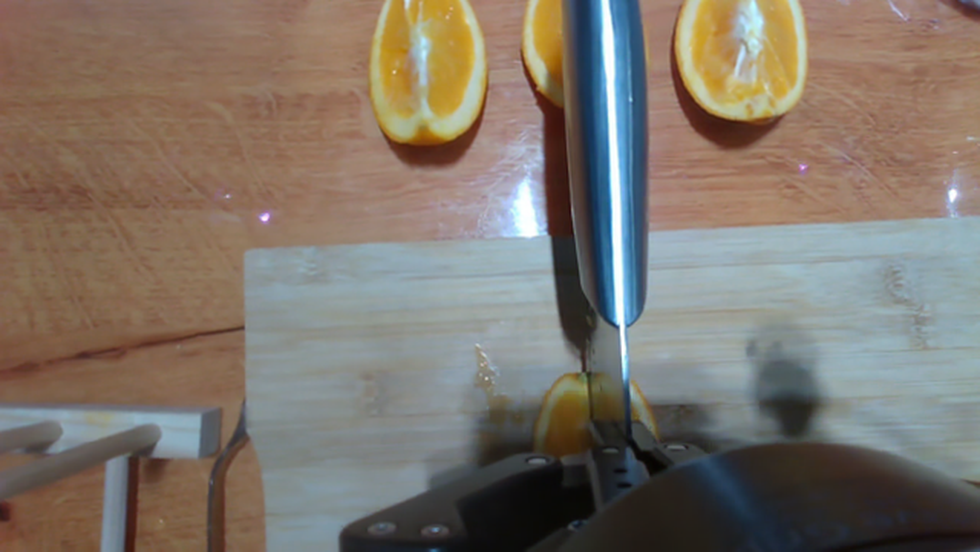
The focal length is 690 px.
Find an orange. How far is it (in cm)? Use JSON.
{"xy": [426, 45], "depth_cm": 28.4}
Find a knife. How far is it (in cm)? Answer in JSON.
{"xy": [614, 109], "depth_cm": 20.0}
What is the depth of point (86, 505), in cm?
30.9
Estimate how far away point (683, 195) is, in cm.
31.1
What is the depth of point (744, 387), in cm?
28.8
